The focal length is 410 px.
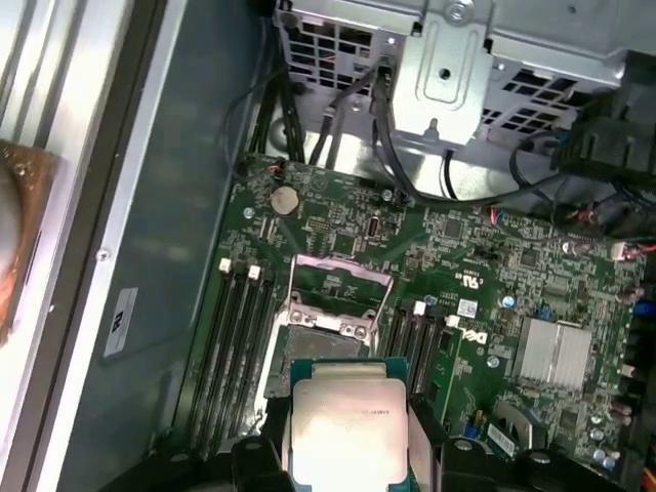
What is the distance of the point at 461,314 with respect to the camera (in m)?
0.29

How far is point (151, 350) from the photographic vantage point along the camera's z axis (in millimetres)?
224

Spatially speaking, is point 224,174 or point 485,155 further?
point 485,155

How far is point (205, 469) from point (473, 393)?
9.14 inches

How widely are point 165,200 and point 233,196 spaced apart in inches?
3.86

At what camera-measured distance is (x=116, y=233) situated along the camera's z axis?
14.4 cm

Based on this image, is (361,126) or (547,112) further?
(361,126)

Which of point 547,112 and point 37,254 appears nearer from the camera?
point 547,112

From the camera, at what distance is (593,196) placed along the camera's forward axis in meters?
0.28

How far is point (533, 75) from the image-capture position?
0.23m

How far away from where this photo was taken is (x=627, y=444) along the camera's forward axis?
279 millimetres

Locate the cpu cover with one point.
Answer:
(343,264)

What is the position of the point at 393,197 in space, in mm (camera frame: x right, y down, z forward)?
(49, -38, 295)

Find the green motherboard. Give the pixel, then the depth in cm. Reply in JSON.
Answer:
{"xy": [492, 267], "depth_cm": 29.2}

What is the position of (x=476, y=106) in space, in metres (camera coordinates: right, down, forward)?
(0.080, -0.077, 0.216)

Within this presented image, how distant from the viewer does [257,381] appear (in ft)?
0.94

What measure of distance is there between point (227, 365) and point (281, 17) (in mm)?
226

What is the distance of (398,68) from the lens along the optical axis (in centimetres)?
22.3

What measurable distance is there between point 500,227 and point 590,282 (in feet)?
0.25
